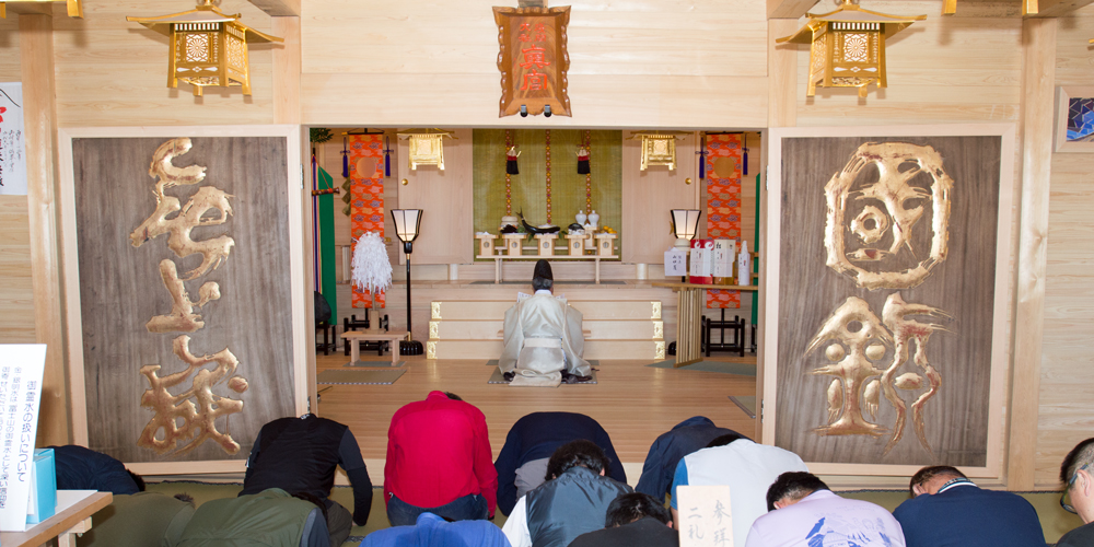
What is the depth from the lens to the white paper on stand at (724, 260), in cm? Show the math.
Edges: (725, 239), (724, 277)
Physical size across the line of sight ≈ 40.2 cm
Apparent size = √((725 − 724)² + (277 − 239)²) = 38 px
Focal length ≈ 630 px
Depth = focal length × physical size / apparent size = 630 × 40.2 / 38 = 666.5 cm
